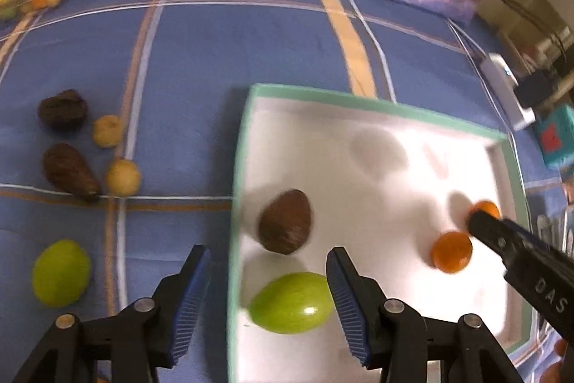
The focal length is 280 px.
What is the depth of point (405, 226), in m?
0.205
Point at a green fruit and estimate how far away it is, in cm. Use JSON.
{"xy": [290, 303], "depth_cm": 14.6}
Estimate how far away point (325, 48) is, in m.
0.253
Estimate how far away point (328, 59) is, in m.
0.248
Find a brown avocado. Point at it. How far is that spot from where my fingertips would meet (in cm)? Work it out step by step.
Where the fingertips would meet: pixel (264, 249), depth ≈ 13.1 cm
Brown avocado: pixel (284, 220), depth ≈ 16.6 cm
Forward = object depth − fingertip depth = 16.6 − 13.1 = 3.5 cm
Right of the fingertips ≈ 1.2 cm
Down from the fingertips ≈ -0.9 cm
Straight-line distance = √(forward² + right² + down²) = √(3.5² + 1.2² + (-0.9)²) = 3.8 cm
